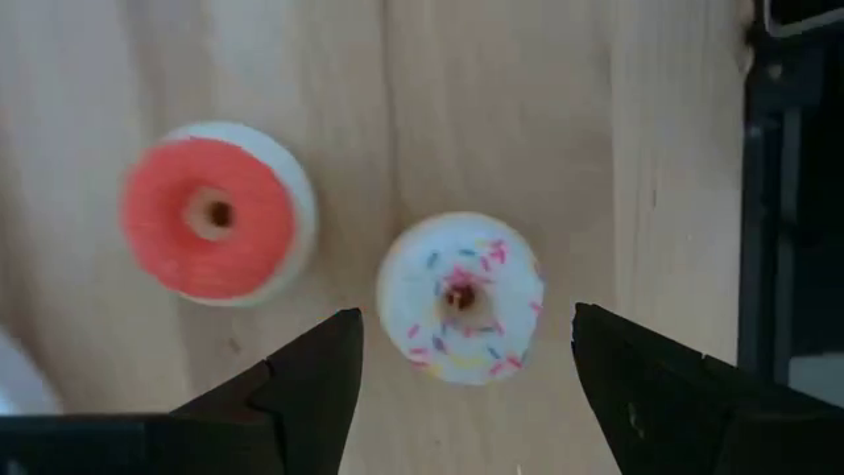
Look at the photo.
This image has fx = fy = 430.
**Leave the rightmost of the two items and take the other. Which one gets taken, the tiny red-orange donut at (212, 269) or the tiny blue donut at (462, 285)?**
the tiny red-orange donut

**If the image's left-right axis were reversed, which side of the tiny blue donut at (462, 285) would the tiny red-orange donut at (212, 269) be on: left or right?**
right

